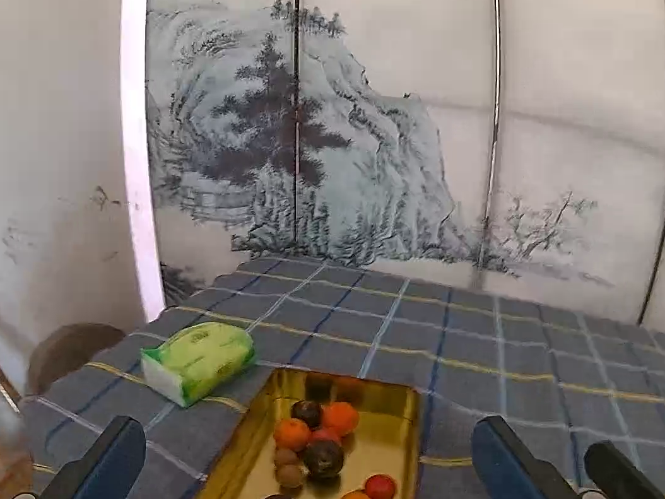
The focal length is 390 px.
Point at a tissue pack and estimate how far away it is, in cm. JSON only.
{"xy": [197, 361], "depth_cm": 46.5}
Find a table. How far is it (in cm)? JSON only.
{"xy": [500, 358], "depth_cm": 57.2}
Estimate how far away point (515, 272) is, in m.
0.89
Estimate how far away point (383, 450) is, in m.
0.40
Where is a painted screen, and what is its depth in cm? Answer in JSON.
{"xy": [374, 131], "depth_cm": 87.0}
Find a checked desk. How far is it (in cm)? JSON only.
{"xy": [532, 358], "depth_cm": 57.0}
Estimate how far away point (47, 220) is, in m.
0.87
